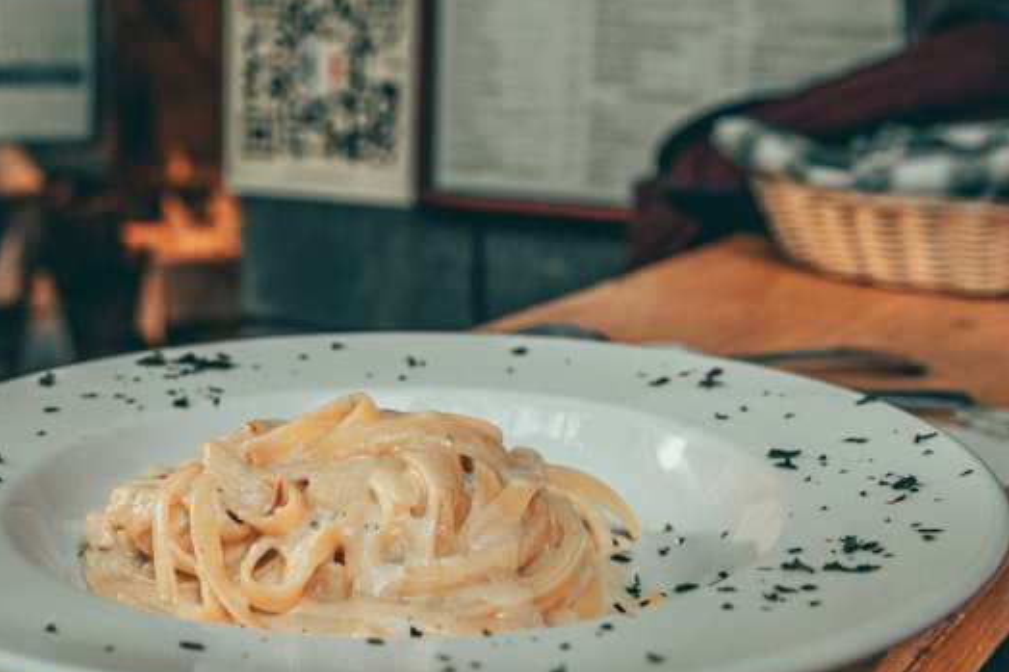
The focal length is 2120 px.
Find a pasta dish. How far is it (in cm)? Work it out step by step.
Location: (362, 530)
Opposite edges: (85, 526), (636, 534)
Size in pixels = √((636 - 85)² + (534 - 526)²) = 551 px
Real size ≈ 13.6 cm
Distance from the camera = focal length × real size / size in pixels = 2120 × 13.6 / 551 = 52.3 cm
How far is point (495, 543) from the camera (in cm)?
51.1
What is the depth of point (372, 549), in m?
0.511
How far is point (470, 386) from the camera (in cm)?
65.5
